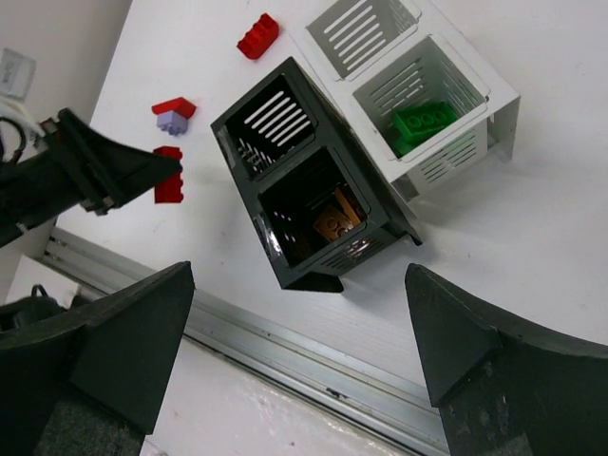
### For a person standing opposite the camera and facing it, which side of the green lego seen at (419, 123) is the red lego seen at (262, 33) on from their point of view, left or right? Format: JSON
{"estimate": "right"}

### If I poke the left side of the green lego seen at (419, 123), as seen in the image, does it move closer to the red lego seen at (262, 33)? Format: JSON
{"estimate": "no"}

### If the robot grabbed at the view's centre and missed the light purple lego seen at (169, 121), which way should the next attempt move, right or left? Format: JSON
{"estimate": "left"}

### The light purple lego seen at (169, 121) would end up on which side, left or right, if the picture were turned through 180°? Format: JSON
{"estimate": "right"}

